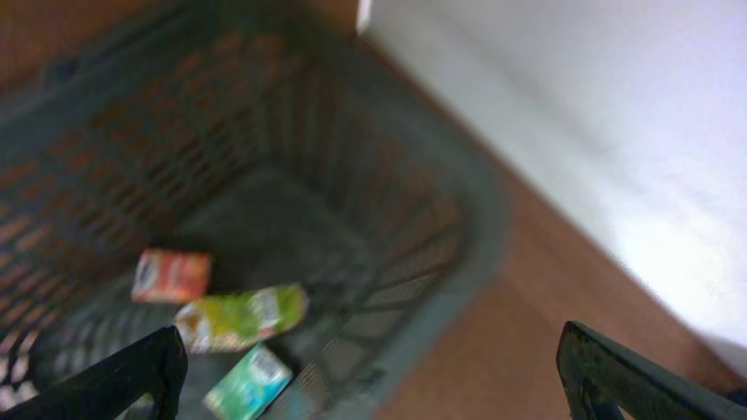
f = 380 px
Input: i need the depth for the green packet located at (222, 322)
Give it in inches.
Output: approx. 15.8 in
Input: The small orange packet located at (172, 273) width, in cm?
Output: approx. 7.8 cm
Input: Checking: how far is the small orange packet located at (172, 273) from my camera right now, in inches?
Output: approx. 16.6 in
